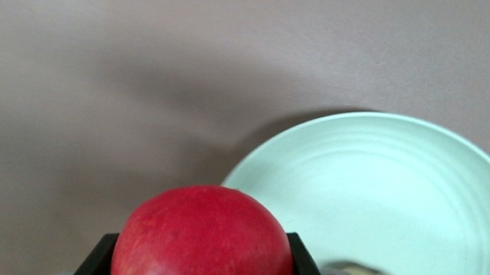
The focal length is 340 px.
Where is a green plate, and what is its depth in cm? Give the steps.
Location: (389, 193)
Opposite edges: (357, 263), (418, 120)
Apparent size = sqrt((418 - 357)**2 + (263 - 120)**2) = 155 px
Actual size ~ 11.5 cm
Distance from the camera = focal length * actual size / apparent size = 340 * 11.5 / 155 = 25.2 cm
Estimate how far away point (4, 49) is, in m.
0.281
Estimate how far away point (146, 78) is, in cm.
26.4
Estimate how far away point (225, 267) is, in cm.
11.5
